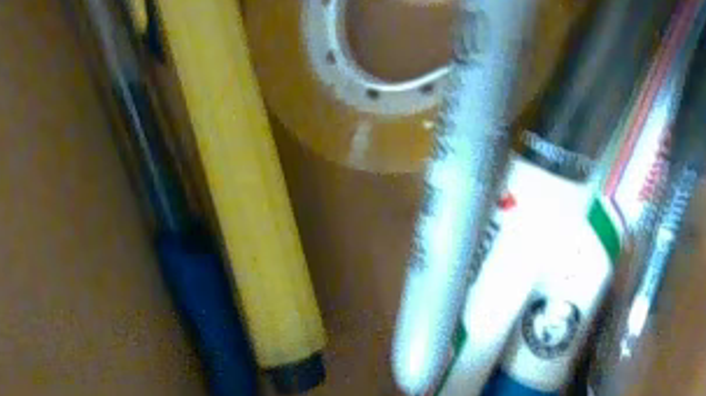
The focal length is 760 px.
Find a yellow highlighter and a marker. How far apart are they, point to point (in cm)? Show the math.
Yellow highlighter: pixel (283, 278), depth ~ 14.3 cm
Marker: pixel (618, 33), depth ~ 12.5 cm
Gap across the image ~ 7.1 cm
Depth gap = 14.3 - 12.5 = 1.8 cm
Distance = sqrt(gap across the image**2 + depth gap**2) = sqrt(7.1**2 + 1.8**2) = 7.3 cm
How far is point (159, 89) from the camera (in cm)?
14.8
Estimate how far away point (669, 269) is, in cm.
14.3
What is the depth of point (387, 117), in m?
0.144
